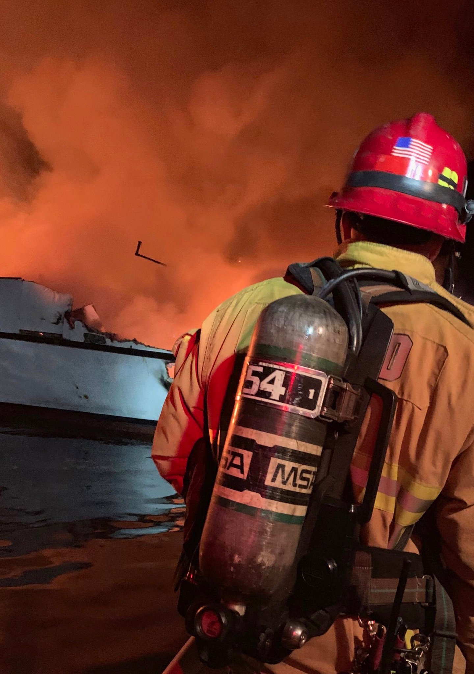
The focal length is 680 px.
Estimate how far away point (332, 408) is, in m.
1.06
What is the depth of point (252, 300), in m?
1.28
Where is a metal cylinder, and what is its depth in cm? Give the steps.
Pixel: (272, 446)
Endpoints: (234, 600), (307, 295)
Size in the image = sqrt((307 - 234)^2 + (600 - 295)^2) = 314 px
Real size ≈ 48.6 cm
Distance = focal length * real size / size in the image = 680 * 48.6 / 314 = 105.2 cm
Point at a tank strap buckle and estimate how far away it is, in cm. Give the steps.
Pixel: (341, 401)
Endpoints: (336, 421), (346, 381)
Size in the image = sqrt((346 - 336)^2 + (421 - 381)^2) = 41 px
Real size ≈ 6.4 cm
Distance = focal length * real size / size in the image = 680 * 6.4 / 41 = 106.1 cm
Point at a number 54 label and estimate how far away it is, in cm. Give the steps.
Pixel: (285, 386)
Endpoints: (245, 375), (324, 396)
Size in the image = sqrt((324 - 245)^2 + (396 - 375)^2) = 82 px
Real size ≈ 12.6 cm
Distance = focal length * real size / size in the image = 680 * 12.6 / 82 = 104.5 cm
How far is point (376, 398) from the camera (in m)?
1.11
